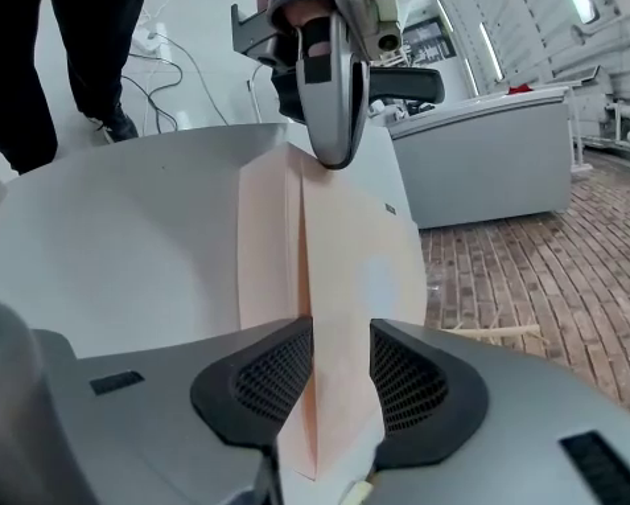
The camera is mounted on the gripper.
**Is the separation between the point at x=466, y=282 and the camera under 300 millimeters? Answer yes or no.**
No.

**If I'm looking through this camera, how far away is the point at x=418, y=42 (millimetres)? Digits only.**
2836

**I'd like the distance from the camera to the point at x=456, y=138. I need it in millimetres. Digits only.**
628

